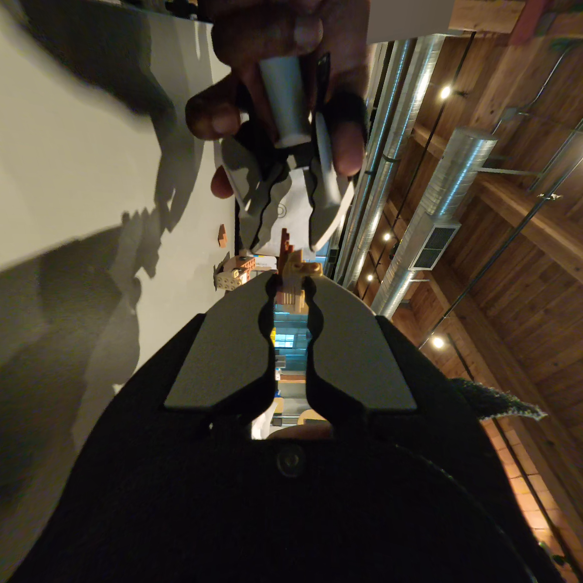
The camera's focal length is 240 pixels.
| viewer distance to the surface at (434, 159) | 3.89 meters |
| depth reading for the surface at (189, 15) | 0.19 meters |
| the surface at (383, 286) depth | 4.01 meters |
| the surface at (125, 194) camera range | 0.12 meters |
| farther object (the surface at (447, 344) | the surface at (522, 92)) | The surface at (447, 344) |
